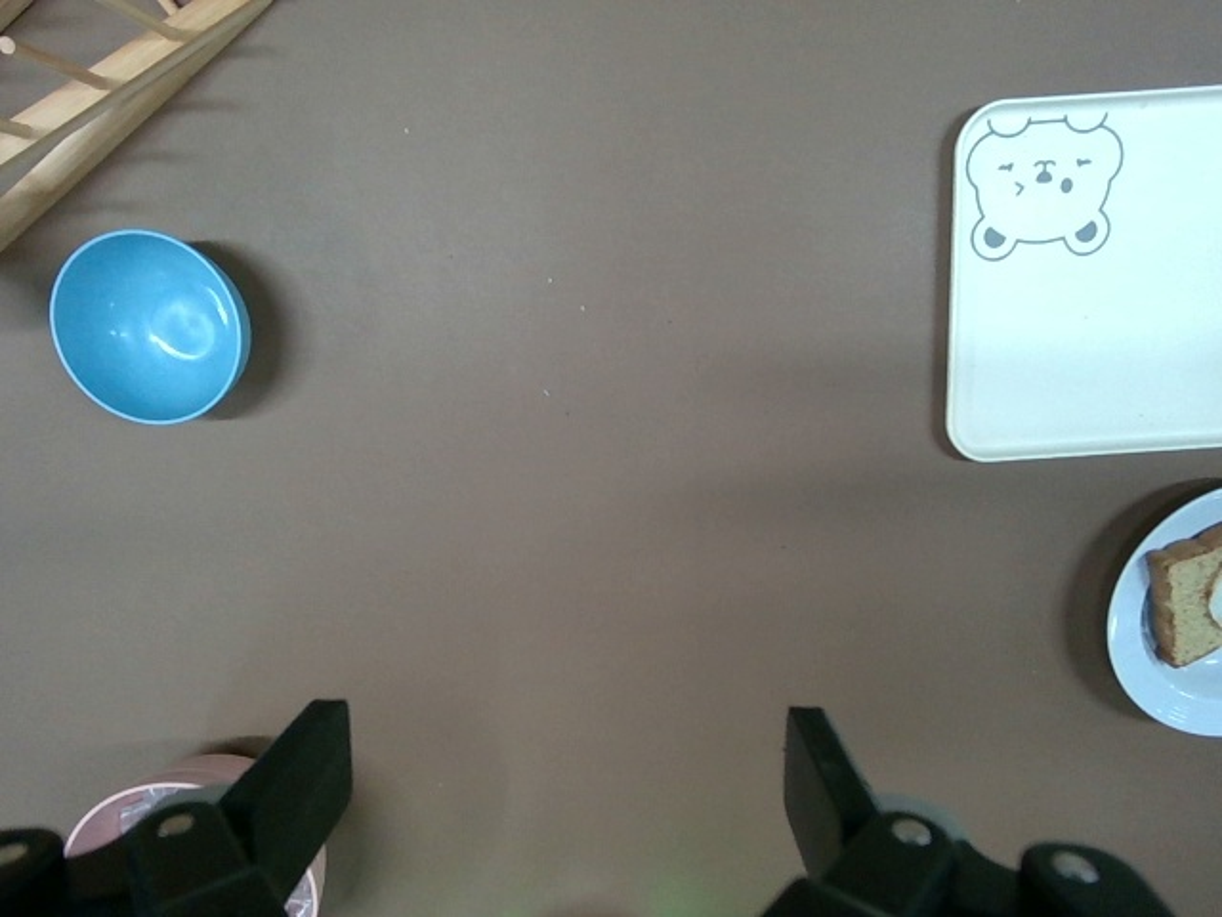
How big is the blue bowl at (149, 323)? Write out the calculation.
True size ≈ 13.7 cm
Opposite edges: (83, 390), (211, 262)
Apparent size = sqrt((211 - 83)^2 + (390 - 262)^2) = 181 px
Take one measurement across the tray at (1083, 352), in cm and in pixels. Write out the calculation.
True size ≈ 26.9 cm
Opposite edges: (1084, 96), (1084, 453)
Apparent size = 453 - 96 = 357 px
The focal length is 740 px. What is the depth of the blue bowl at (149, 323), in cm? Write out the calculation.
Depth = focal length * true size / apparent size = 740 * 13.7 / 181 = 56.0 cm
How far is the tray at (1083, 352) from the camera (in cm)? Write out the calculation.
Depth = focal length * true size / apparent size = 740 * 26.9 / 357 = 55.8 cm
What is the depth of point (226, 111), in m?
0.54
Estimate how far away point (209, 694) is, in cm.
63.5
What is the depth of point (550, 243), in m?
0.56
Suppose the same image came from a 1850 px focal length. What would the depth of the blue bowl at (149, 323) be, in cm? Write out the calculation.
Depth = focal length * true size / apparent size = 1850 * 13.7 / 181 = 140.0 cm
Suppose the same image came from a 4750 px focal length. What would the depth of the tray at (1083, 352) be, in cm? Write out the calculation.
Depth = focal length * true size / apparent size = 4750 * 26.9 / 357 = 357.9 cm
